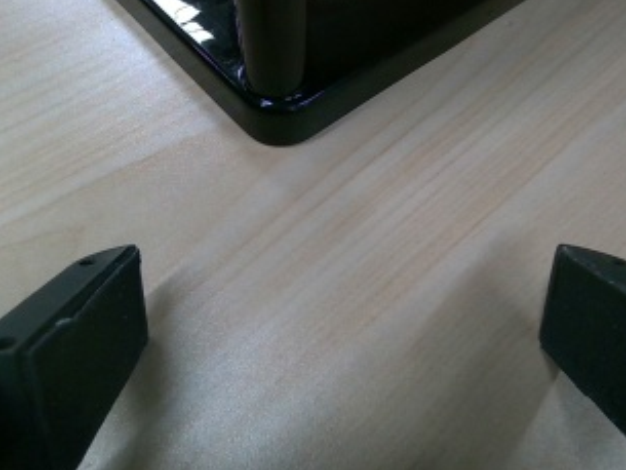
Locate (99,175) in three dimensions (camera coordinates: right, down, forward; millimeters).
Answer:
(-57, -16, 117)

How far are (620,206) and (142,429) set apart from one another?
0.128 m

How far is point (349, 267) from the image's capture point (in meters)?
0.107

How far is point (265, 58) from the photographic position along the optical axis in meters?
0.105

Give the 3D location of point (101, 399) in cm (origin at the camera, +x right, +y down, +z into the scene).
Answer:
(-3.4, 2.6, 7.0)

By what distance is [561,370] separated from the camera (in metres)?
0.098

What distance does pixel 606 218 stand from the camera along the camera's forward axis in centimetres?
11.6

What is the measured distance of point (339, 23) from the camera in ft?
0.420

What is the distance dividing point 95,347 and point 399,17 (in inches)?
4.65

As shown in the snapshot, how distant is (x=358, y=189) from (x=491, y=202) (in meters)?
0.035

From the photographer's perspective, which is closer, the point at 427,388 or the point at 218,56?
the point at 427,388

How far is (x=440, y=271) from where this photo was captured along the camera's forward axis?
108mm

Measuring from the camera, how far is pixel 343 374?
0.096m

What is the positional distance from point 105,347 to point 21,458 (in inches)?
0.73

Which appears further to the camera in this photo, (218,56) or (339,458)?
(218,56)

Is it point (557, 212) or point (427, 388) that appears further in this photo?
point (557, 212)

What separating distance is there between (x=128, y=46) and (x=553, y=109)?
0.433 feet

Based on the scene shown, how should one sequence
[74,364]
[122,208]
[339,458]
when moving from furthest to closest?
1. [122,208]
2. [339,458]
3. [74,364]

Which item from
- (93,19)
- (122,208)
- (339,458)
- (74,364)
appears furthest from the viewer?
(93,19)

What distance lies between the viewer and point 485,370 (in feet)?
0.319

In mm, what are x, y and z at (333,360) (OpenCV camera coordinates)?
(4, 27, 97)

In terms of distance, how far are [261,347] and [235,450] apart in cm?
2.1

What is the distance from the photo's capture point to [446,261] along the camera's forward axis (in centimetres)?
10.9
